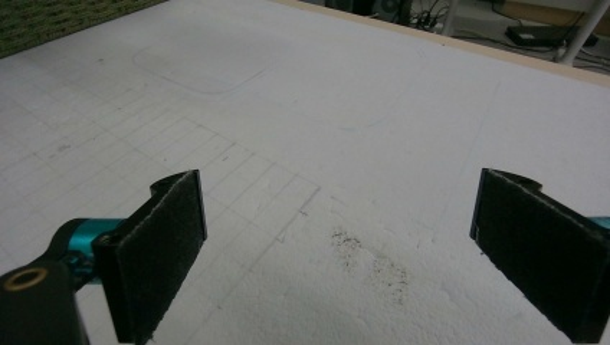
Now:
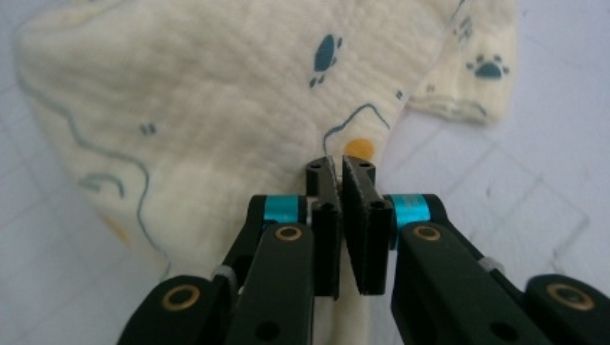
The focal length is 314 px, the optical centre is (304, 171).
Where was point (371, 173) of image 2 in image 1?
[198, 184]
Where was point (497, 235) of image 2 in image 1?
[271, 203]
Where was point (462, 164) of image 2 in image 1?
[255, 175]
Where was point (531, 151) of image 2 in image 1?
[293, 162]
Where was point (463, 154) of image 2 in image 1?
[256, 170]
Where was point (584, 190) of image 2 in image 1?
[319, 174]
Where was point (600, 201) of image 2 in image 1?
[327, 178]
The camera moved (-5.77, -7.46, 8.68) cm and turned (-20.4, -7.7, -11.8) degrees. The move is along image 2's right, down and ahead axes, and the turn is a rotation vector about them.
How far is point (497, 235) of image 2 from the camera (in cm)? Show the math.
Same point in image 1: (271, 203)
Lens distortion: small
Without the rotation = (271, 203) rotated by (20.4, 7.7, 11.8) degrees = (319, 87)
Shift in x = 319 − 497 = -178 px
Pixels from centre = 319 − 304 = 15 px
Depth = (focal length × move right − pixels from centre × move ahead) / shift = (314 × (-5.77) − 15 × 8.68) / (-178) = (-1811.78 − 130.2) / (-178) = -1941.98 / (-178) = 10.9 cm
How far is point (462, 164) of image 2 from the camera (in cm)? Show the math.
Same point in image 1: (255, 175)
Lens distortion: small
Without the rotation = (255, 175) rotated by (20.4, 7.7, 11.8) degrees = (308, 54)
Shift in x = 308 − 462 = -154 px
Pixels from centre = 308 − 304 = 4 px
Depth = (focal length × move right − pixels from centre × move ahead) / shift = (314 × (-5.77) − 4 × 8.68) / (-154) = (-1811.78 − 34.72) / (-154) = -1846.5 / (-154) = 12.0 cm
